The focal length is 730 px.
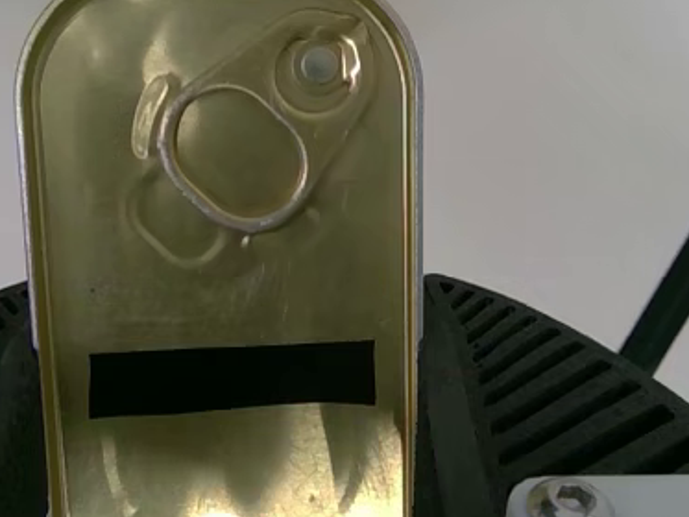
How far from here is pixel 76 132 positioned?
9.8cm

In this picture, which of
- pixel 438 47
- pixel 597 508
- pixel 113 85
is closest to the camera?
pixel 597 508

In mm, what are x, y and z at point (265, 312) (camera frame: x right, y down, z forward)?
(-11, 8, 103)

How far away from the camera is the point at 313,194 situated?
10.3cm

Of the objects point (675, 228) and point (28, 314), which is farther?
point (675, 228)

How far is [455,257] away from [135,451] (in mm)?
181

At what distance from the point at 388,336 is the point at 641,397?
1.35 inches

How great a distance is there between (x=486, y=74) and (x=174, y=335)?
0.635 ft

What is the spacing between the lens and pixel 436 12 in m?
0.26

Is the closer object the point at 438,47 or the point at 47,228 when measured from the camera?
the point at 47,228

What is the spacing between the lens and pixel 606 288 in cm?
27.9

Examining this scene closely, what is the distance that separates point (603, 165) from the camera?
0.27m

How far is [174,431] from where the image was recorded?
4.04 inches

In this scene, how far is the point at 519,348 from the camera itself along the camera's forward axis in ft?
0.33

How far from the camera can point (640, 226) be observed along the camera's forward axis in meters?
0.28

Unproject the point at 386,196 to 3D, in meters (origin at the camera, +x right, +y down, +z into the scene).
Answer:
(0.006, -0.009, 0.104)

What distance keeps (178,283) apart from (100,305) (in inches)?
0.45

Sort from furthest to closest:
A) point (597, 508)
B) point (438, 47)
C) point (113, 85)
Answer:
point (438, 47), point (113, 85), point (597, 508)

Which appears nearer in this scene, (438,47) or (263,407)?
(263,407)

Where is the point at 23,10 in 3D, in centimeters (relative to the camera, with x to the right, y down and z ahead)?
(-10.7, -8.3, 23.2)

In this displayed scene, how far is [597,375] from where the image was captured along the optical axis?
0.305 feet

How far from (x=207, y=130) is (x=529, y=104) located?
191mm

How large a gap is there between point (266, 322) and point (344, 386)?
0.01 m
